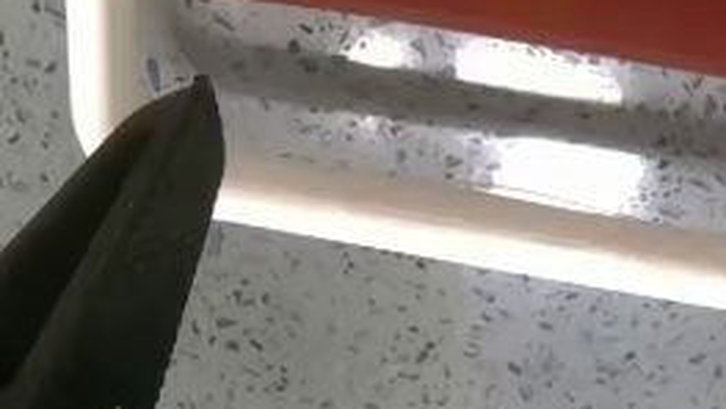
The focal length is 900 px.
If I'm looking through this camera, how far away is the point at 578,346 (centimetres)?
Roughly 21.4 cm
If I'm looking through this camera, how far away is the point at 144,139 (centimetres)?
Roughly 11.0 cm
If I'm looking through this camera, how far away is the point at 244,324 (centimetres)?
Roughly 22.8 cm
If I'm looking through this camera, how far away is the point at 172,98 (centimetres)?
Roughly 11.5 cm
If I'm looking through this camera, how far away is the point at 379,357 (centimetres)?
Roughly 22.5 cm
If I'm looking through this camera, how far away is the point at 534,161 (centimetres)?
Roughly 19.4 cm
